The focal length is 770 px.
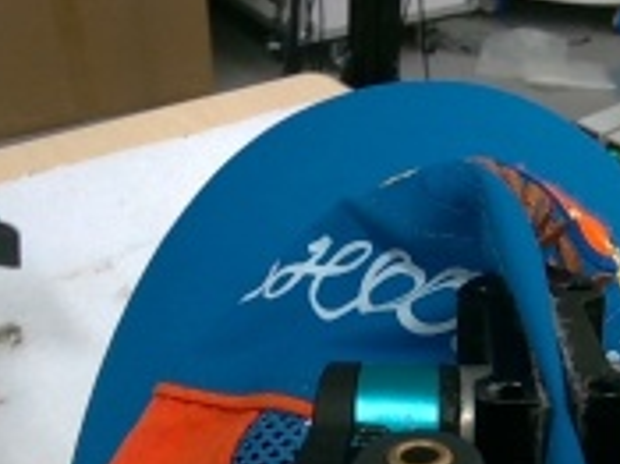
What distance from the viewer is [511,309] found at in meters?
0.100

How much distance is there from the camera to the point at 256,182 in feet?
0.639

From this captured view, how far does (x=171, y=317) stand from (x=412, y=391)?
102 mm

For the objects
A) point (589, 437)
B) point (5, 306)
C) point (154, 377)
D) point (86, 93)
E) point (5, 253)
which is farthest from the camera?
point (86, 93)

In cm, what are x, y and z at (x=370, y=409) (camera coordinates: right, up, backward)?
(0.7, -1.9, -8.4)

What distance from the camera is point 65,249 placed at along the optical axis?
22.51 inches

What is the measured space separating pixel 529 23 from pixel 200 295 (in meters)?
2.905

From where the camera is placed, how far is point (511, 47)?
2.618 metres

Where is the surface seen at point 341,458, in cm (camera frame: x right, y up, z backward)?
(0.3, -2.3, -7.8)

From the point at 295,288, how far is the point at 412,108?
59mm

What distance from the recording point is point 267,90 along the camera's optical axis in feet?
2.724

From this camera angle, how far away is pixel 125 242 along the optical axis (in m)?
0.579

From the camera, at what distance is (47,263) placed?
0.559 metres

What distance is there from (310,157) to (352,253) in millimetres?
36

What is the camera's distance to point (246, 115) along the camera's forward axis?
30.34 inches

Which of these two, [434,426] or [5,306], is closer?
[434,426]

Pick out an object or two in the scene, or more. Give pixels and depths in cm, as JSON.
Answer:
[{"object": "cap", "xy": [402, 320], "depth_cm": 15.5}]

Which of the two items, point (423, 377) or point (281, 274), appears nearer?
point (423, 377)
